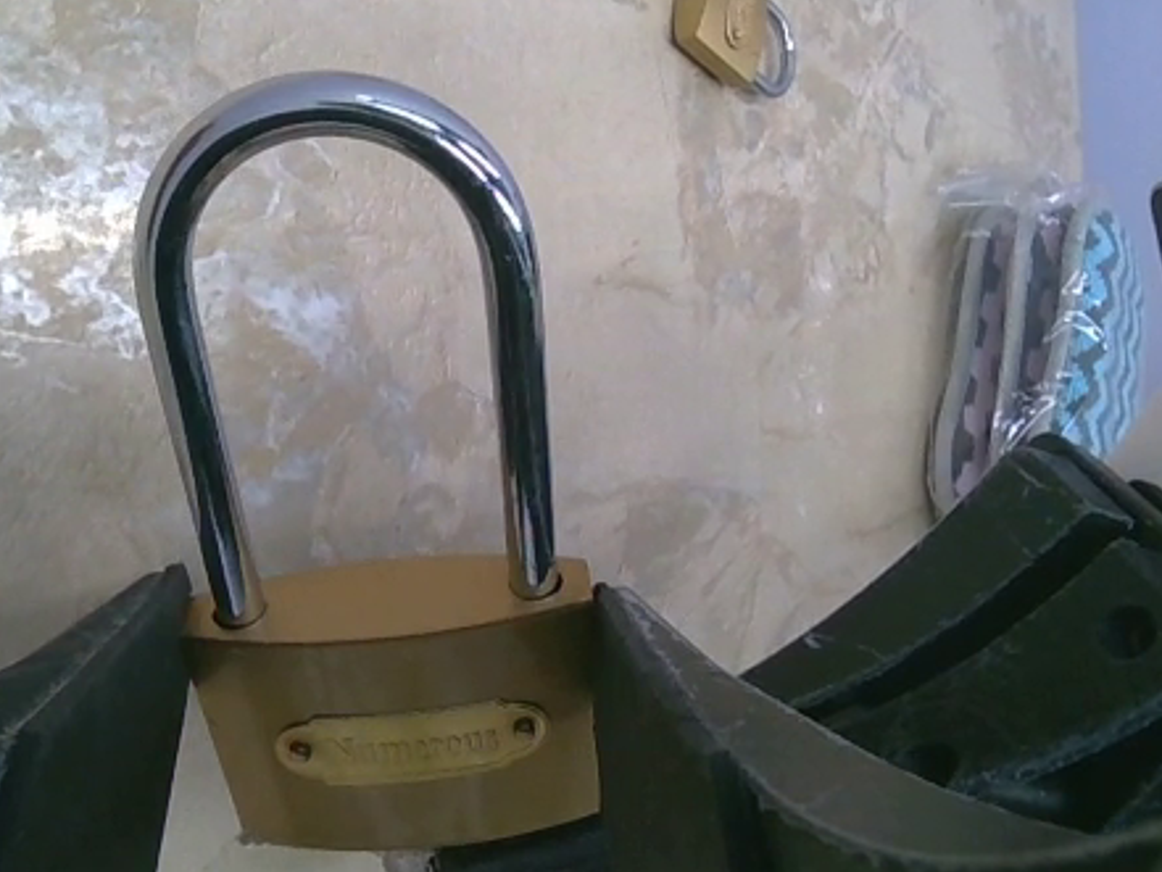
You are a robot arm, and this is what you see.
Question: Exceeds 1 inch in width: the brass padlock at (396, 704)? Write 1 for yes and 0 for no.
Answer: 1

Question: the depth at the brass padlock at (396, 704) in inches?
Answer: 5.4 inches

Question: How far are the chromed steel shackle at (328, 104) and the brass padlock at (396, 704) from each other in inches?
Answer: 3.0 inches

